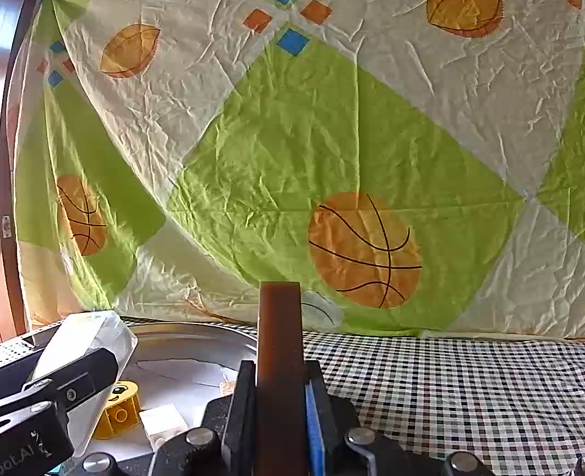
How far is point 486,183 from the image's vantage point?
39.9cm

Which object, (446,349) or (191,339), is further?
(446,349)

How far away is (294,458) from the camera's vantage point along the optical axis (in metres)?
0.081

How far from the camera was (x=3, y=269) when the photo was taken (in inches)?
23.82

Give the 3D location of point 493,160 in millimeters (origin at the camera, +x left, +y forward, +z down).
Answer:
(-271, 393, -113)

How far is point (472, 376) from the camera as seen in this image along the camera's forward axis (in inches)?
13.19

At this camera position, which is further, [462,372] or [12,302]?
[12,302]

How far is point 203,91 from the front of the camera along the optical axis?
479 mm

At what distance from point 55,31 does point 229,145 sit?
0.606 meters

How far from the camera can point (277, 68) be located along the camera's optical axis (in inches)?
17.73

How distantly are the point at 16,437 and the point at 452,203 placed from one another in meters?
0.470

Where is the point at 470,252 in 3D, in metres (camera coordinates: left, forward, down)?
(-0.241, 0.414, 0.012)

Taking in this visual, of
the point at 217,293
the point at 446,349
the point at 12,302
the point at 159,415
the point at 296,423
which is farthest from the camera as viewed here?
the point at 12,302

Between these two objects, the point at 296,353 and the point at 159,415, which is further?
the point at 159,415

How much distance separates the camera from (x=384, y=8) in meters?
0.406

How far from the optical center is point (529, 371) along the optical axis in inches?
12.68

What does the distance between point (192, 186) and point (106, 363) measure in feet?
1.299

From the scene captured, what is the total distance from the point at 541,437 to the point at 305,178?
0.414 meters

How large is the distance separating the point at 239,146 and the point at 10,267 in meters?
0.653

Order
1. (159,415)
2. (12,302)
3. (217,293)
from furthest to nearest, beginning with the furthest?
1. (12,302)
2. (217,293)
3. (159,415)

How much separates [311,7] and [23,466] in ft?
1.870

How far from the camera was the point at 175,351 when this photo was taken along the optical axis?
36.5cm

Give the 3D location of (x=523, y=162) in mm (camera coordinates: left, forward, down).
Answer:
(-317, 381, -115)
